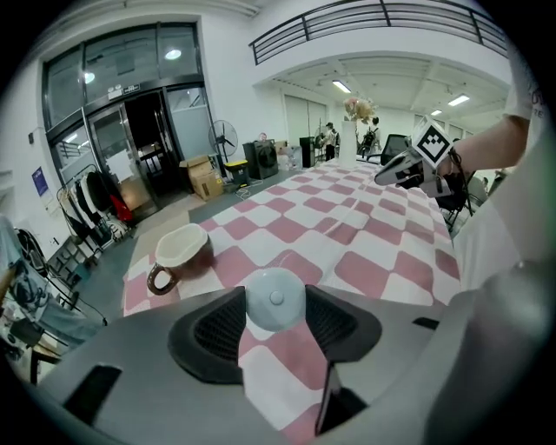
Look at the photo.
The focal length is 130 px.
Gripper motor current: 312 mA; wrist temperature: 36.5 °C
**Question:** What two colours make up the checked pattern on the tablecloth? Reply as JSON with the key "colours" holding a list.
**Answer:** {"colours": ["pink", "white"]}

**Question:** Please compare the spot at <275, 299> and the surface at <274, 167> and say which is nearer to the camera.
**Answer:** the spot at <275, 299>

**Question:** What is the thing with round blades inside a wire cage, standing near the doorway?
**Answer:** It is an electric fan.

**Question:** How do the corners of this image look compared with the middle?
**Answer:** Dark, with black vignetting

**Question:** which is deeper the surface at <318, 168> or the surface at <309, 260>
**Answer:** the surface at <318, 168>

**Question:** what is distance between the surface at <309, 260> and the spot at <275, 299>
**Answer:** 14 cm

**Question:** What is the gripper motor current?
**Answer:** 312 mA

